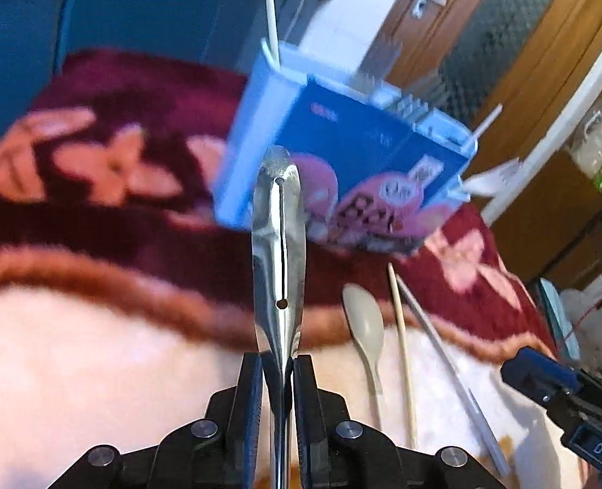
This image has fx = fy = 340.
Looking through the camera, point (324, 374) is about 6.8 in away.
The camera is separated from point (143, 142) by 9.7 in.
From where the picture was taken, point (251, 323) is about 6.9 in away.
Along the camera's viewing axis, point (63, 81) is 10.5 in out.
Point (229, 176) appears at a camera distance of 8.5 in.
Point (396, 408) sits 6.9 in from the camera.
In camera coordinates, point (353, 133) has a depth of 6.8 in.
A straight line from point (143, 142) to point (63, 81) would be 6.2 in long.
